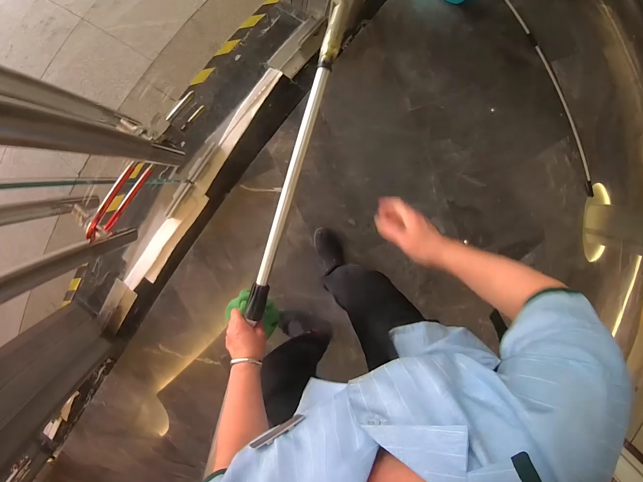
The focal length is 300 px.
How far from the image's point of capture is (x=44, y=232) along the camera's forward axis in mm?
940

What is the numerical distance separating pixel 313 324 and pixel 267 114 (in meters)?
0.862

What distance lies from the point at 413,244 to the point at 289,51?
96.3cm

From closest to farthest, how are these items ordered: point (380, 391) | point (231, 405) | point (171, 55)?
point (380, 391) → point (231, 405) → point (171, 55)

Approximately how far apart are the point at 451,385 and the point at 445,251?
25.4cm

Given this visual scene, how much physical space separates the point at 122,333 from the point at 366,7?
187.2 centimetres

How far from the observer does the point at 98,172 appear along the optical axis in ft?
3.248

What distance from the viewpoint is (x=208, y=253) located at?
1.131 metres

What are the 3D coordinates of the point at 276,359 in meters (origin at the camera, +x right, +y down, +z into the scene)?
(-0.107, 0.300, 0.716)

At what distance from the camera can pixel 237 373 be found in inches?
19.36

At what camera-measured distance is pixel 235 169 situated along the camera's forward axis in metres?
1.080

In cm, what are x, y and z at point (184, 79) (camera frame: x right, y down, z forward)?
(-53.7, -65.5, 99.4)

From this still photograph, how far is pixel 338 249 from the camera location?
1.168 m

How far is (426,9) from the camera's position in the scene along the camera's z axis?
3.592 feet

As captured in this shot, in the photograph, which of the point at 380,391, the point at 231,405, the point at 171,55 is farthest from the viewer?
the point at 171,55

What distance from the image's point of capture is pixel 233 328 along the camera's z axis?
0.555 meters

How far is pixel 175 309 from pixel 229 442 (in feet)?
2.937

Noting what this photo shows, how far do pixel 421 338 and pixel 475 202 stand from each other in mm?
995

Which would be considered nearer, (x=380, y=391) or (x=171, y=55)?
(x=380, y=391)

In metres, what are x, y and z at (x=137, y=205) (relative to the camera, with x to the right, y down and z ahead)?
(-0.710, -0.135, 1.004)

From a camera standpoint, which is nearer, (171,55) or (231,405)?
(231,405)

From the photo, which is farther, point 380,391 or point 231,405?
point 231,405

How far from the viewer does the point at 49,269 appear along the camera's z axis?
277mm
